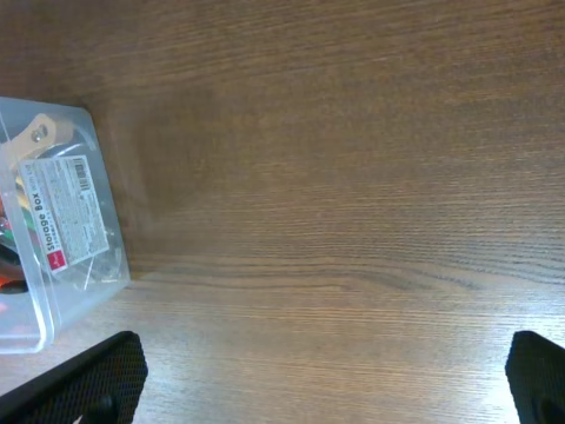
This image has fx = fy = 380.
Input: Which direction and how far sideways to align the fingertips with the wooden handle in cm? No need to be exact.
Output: left by 20
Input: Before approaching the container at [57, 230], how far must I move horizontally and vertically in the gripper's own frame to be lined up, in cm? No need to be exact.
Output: left by 19; down by 5
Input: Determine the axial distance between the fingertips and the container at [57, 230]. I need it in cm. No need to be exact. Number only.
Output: 17
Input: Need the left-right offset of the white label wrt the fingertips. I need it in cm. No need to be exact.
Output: left by 19
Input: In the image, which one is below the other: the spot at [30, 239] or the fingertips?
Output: the fingertips
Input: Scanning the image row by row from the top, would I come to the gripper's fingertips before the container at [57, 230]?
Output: no
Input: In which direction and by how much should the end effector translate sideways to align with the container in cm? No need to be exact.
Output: left by 19
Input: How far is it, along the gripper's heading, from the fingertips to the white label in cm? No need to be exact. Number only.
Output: 19
